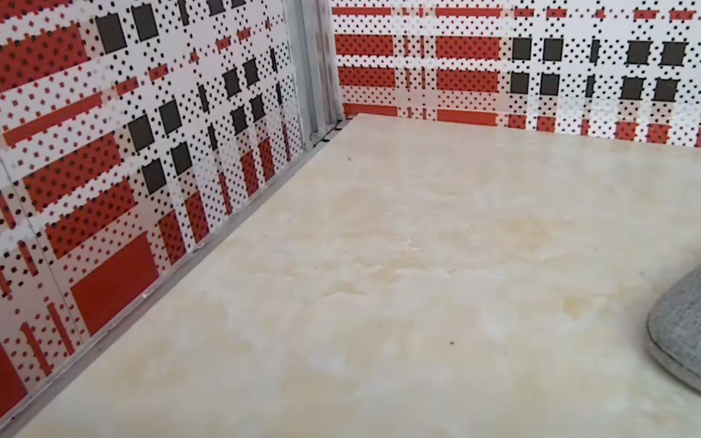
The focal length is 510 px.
The surface at column 128, row 288 sits 41.3 cm from the camera.
The estimated distance from the surface at column 620, row 350 to the surface at column 627, row 343 is 0.7 cm.
Measured from the camera, the farther of the surface at column 287, row 414 and the surface at column 156, row 7 is the surface at column 156, row 7.
The distance between the lens and the surface at column 202, row 398 is 26.9 cm.
Judging by eye, the surface at column 620, row 350 is 25.8 cm from the camera.
